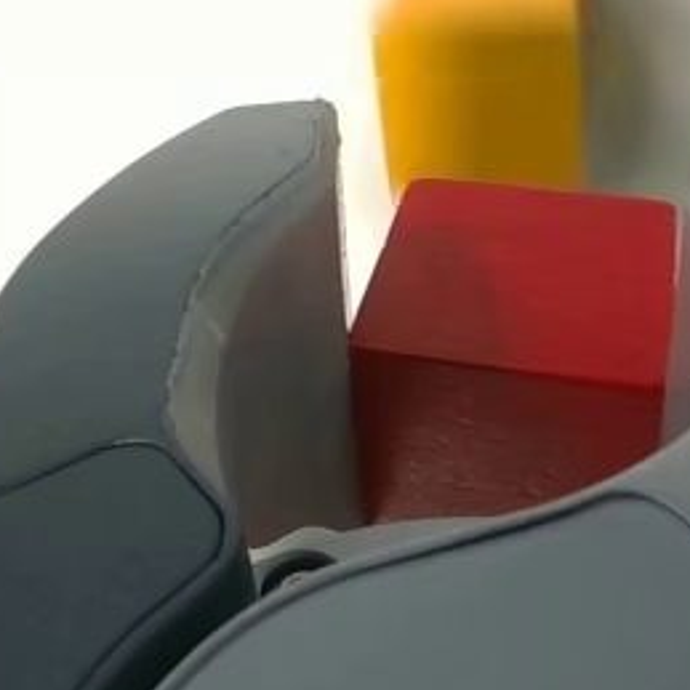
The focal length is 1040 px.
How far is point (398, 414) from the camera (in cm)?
12.2
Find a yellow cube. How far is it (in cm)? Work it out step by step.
Location: (480, 33)
Opposite edges: (379, 73), (579, 70)
Size in pixels = sqrt((579 - 379)**2 + (73 - 70)**2) = 200 px
True size ~ 4.0 cm
Distance from the camera = focal length * true size / size in pixels = 1040 * 4.0 / 200 = 20.8 cm
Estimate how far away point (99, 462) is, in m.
0.074
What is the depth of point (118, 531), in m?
0.069
